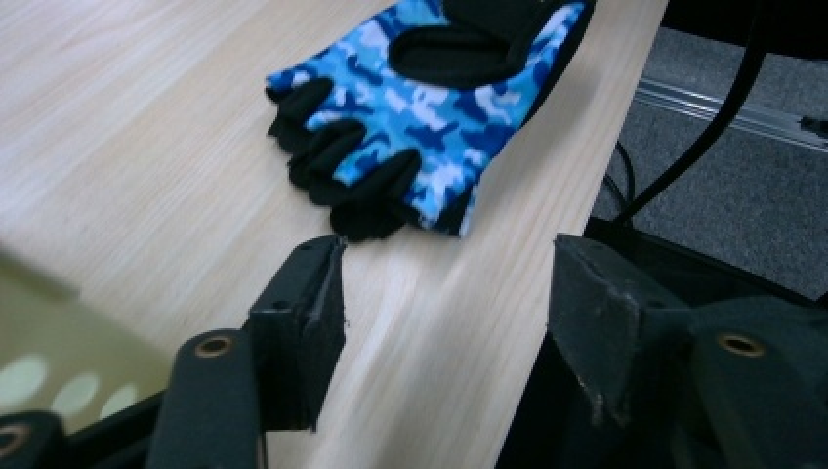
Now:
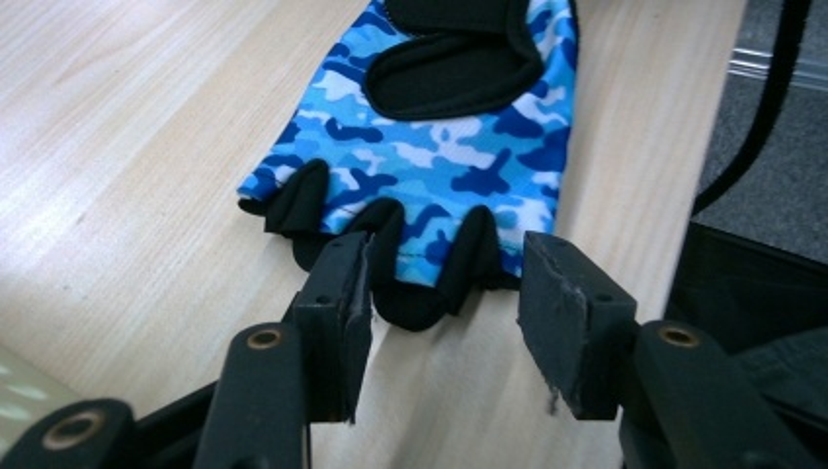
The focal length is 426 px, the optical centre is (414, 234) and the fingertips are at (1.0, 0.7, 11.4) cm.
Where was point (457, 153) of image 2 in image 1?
[423, 111]
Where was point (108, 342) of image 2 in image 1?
[104, 267]
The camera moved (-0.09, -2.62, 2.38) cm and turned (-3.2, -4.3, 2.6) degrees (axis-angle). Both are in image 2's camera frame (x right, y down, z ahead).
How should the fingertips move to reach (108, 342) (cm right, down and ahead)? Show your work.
In image 1: (104, 267)
Lens distortion: small
Corrected for the turn = (104, 267) rotated by (3.2, 4.3, -2.6) degrees = (153, 255)
Shift in y = 255 - 342 = -87 px
Pixels from centre = 255 - 234 = 21 px
Depth = (focal length × move down - pixels from centre × move ahead) / shift = (426 × (-2.62) - 21 × 2.38) / (-87) = (-1116.12 - 49.98) / (-87) = -1166.1 / (-87) = 13.4 cm
Right of the camera = (x - centre x) × depth / focal length = (108 - 414) × 13.4 / 426 = -9.6 cm
Down from the camera = (y - centre y) × depth / focal length = (342 - 234) × 13.4 / 426 = 3.4 cm
From the fingertips = (right, down, depth) - fingertips = (-9.6, 3.4, 13.4) - (1.0, 0.7, 11.4) = (-10.6, 2.7, 2.0) cm
Is that point where the fingertips would close? no
